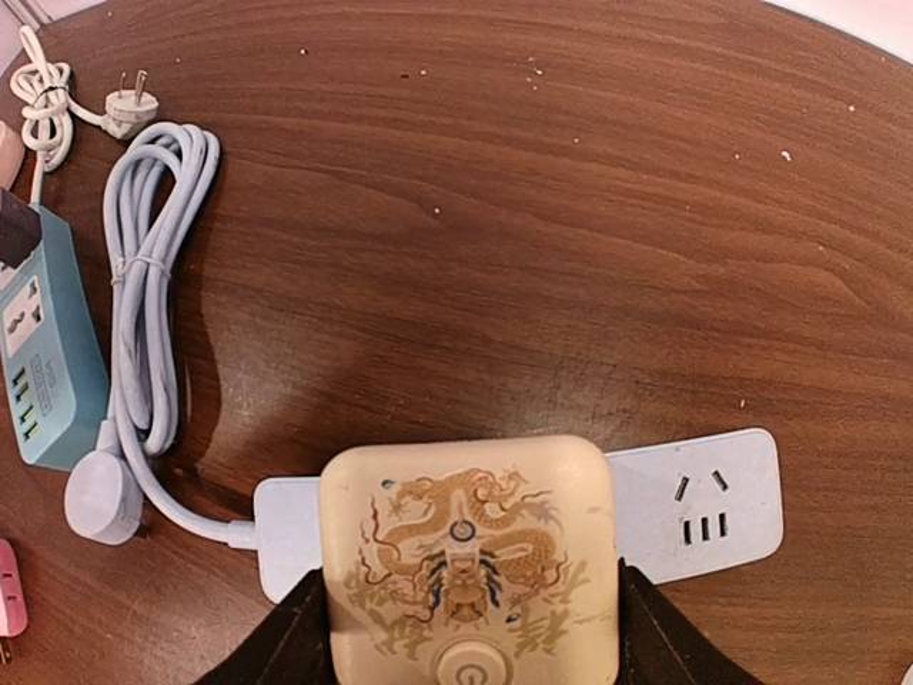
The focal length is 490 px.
Prompt: Work out how much the end effector should move sideways and vertically to point at the beige cube plug at column 468, row 550. Use meters. Return JSON. Positive means right and down.
Response: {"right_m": -0.001, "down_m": -0.020}

Prompt: am i left of the pale power strip at column 701, row 507
Return JSON.
Response: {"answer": true}

Prompt: Along the approach direction, how far must the gripper still advance to reach the pale power strip at column 701, row 507 in meters? Return JSON.
Response: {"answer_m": 0.039}

Prompt: Estimate depth: the beige cube plug at column 468, row 550. Use meters. Return JSON.
Response: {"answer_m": 0.081}

